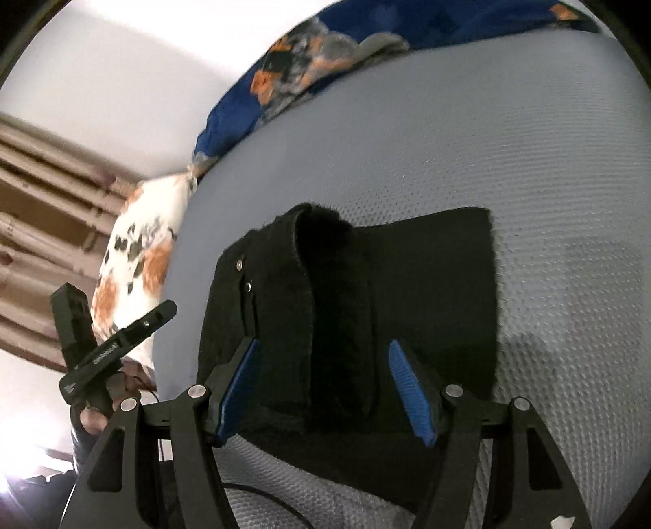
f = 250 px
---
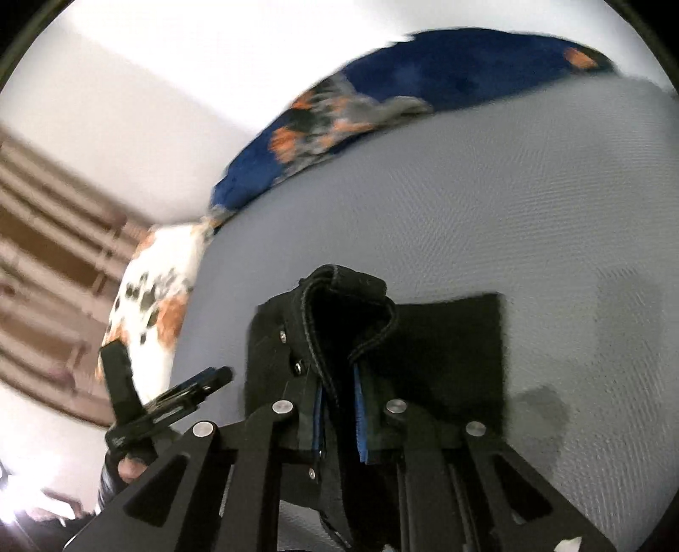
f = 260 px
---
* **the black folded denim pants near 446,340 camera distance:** 0.201 meters
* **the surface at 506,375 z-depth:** 0.158 meters
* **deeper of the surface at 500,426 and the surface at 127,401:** the surface at 127,401
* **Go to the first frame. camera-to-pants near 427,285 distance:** 0.164 meters
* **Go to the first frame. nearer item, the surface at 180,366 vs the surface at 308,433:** the surface at 308,433
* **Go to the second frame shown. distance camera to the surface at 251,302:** 0.426 meters
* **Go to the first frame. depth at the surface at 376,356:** 0.172 meters
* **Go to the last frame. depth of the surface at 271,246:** 0.458 meters
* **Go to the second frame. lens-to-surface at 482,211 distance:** 0.222 meters
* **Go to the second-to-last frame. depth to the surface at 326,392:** 0.180 meters
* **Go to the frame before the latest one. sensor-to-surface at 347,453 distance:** 0.159 meters
